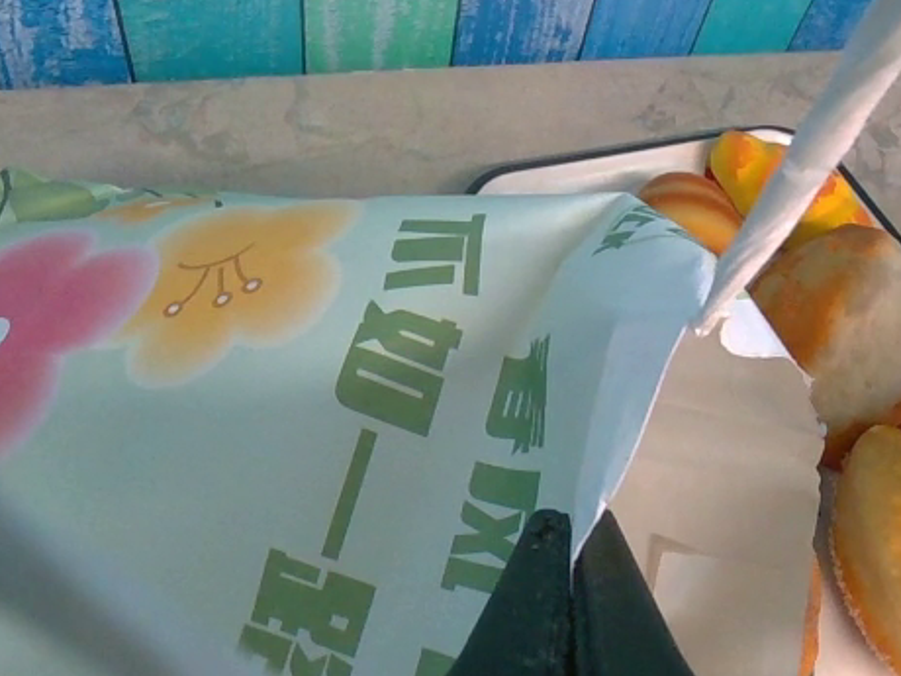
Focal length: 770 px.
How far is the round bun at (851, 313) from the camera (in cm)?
36.6
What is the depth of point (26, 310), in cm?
25.7
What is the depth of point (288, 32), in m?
0.451
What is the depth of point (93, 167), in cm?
38.0
